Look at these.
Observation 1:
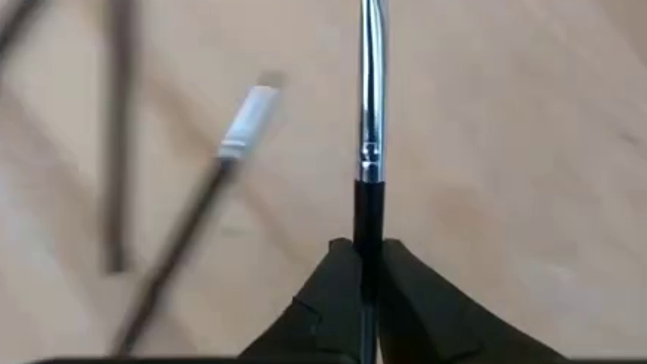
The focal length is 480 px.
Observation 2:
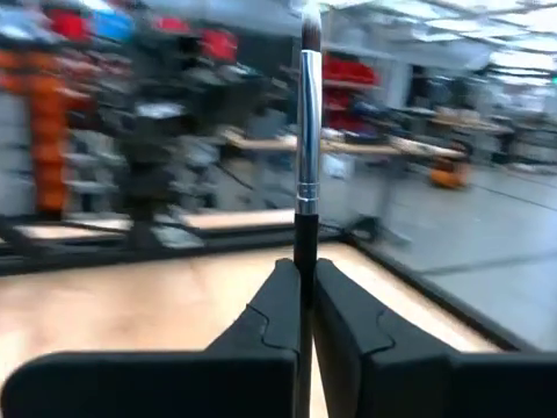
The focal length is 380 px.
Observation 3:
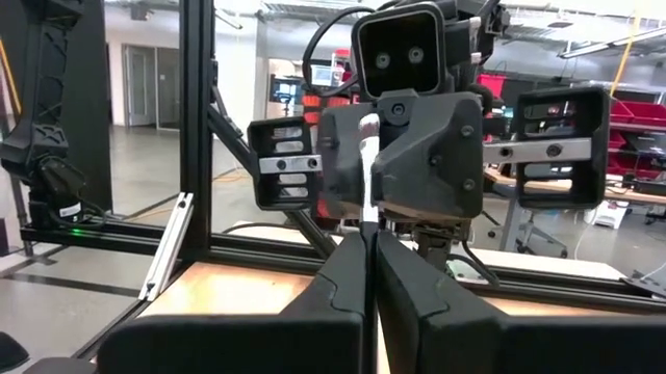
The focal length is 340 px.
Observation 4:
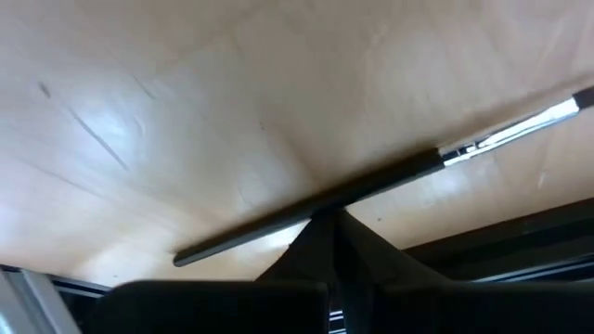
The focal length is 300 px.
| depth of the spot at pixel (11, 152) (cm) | 6.4 |
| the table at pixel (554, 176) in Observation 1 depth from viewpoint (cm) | 17.6 |
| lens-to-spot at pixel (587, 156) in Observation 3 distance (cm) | 15.7 |
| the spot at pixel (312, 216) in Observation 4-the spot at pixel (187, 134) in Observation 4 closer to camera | spot at pixel (187, 134) in Observation 4 |
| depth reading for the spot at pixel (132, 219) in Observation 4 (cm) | 8.8 |
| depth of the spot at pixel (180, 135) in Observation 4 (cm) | 6.5 |
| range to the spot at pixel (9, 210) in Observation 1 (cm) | 18.8 |
